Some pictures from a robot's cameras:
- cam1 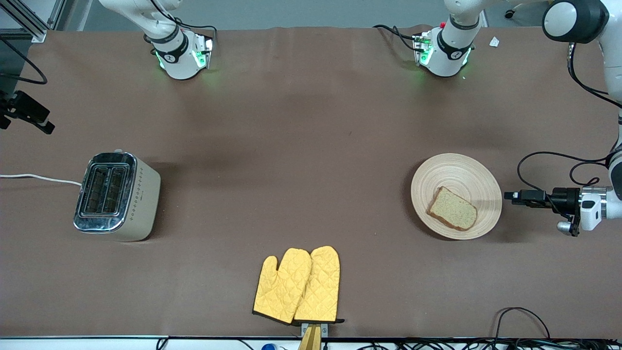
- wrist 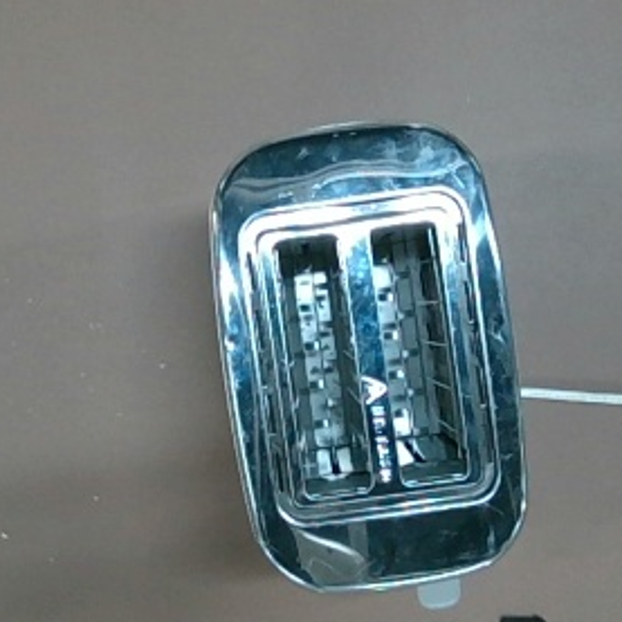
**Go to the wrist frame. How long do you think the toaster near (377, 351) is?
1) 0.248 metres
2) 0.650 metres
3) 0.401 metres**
1)

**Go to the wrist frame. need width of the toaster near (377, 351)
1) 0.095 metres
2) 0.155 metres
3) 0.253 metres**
2)

